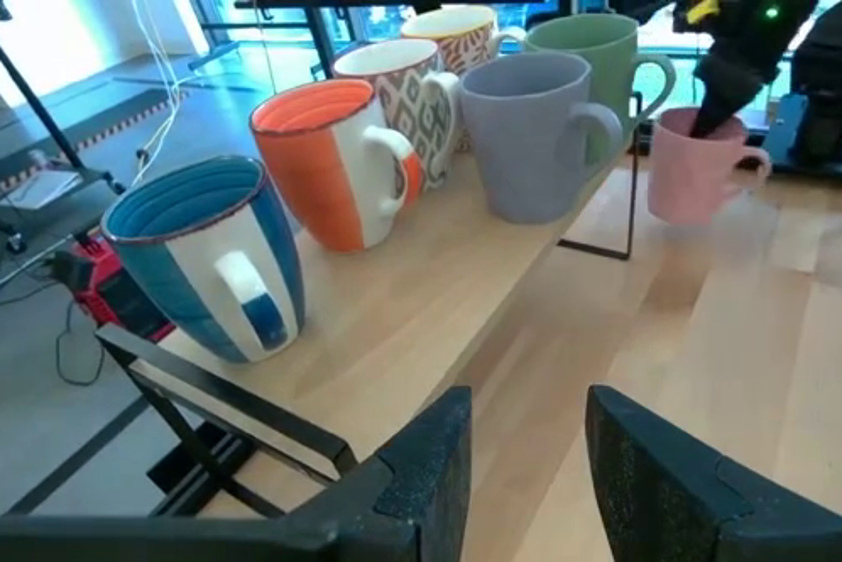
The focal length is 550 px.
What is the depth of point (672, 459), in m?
0.07
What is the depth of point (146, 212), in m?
0.30
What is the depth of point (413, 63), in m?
0.38
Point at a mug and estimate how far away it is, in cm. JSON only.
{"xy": [195, 229], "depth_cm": 26.6}
